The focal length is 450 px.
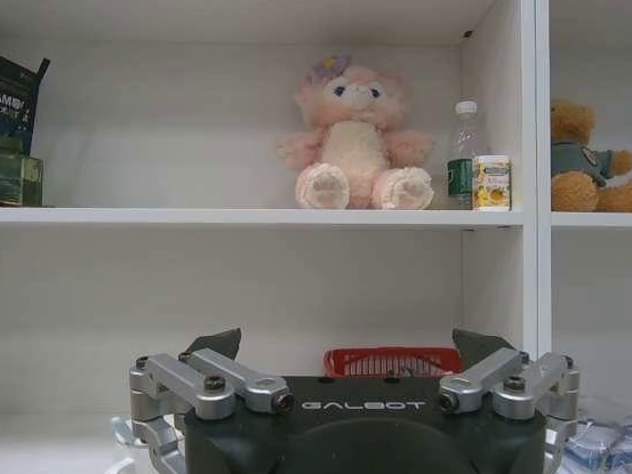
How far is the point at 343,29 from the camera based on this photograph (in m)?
0.758

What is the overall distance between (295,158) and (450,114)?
0.328m

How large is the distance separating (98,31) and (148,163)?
0.239 metres

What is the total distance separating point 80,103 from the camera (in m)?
0.808

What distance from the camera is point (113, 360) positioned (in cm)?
80.1

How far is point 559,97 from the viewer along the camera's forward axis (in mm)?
830

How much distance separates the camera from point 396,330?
808 mm

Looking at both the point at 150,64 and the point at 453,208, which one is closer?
the point at 453,208

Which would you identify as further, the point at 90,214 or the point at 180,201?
the point at 180,201

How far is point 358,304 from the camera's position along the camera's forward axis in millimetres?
808

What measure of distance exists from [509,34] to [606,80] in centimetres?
35.4

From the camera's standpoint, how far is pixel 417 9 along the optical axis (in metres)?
0.694

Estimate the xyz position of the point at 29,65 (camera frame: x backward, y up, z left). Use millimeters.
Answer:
(-806, 309, 516)

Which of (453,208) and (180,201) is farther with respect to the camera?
(180,201)

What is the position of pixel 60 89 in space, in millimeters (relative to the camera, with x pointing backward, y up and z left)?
(-807, 266, 461)

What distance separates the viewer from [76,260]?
80.1cm

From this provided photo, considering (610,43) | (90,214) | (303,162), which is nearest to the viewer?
(90,214)

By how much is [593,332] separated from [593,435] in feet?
0.974

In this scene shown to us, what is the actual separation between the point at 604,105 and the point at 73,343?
1075 mm

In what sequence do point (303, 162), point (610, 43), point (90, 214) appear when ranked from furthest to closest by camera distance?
point (610, 43), point (303, 162), point (90, 214)

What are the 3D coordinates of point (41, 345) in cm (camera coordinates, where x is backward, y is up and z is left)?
(-79.9, -19.3, 48.7)

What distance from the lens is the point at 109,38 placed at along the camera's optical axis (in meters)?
0.797

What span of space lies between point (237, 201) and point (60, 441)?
1.532 feet
